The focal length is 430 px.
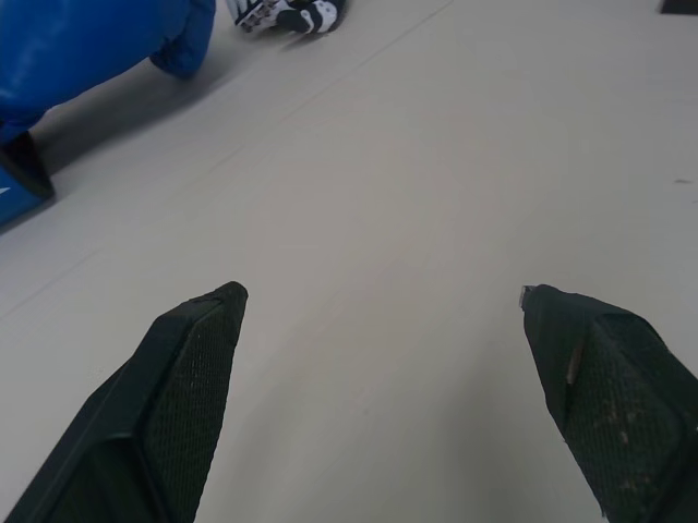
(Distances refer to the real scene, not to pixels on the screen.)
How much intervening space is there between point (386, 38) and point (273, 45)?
102mm

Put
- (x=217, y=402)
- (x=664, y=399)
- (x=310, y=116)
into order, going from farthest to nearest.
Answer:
(x=310, y=116), (x=217, y=402), (x=664, y=399)

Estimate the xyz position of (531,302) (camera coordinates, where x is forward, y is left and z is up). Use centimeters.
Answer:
(9.7, -4.1, -0.9)

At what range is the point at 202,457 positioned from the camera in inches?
2.97

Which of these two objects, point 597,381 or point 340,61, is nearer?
point 597,381

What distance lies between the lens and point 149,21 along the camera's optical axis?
0.27 meters

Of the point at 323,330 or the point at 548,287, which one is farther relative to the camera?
the point at 323,330

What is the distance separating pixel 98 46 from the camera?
259mm

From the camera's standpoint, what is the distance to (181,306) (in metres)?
0.08

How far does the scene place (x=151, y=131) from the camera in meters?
0.32

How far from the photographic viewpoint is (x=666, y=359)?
0.06 meters

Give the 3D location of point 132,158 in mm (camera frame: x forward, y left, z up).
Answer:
(304, 154, 75)

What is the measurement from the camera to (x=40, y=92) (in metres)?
0.26

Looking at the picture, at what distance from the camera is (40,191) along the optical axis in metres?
0.28

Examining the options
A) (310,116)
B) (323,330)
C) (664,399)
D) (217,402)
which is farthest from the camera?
(310,116)

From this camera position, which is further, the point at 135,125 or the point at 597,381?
the point at 135,125

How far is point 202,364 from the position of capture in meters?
0.07

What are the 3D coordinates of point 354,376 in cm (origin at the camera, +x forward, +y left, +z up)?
(14.9, -0.2, -3.9)

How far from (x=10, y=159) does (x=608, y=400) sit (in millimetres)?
334

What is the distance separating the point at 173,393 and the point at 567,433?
2.76 inches

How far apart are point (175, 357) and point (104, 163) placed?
29.6cm
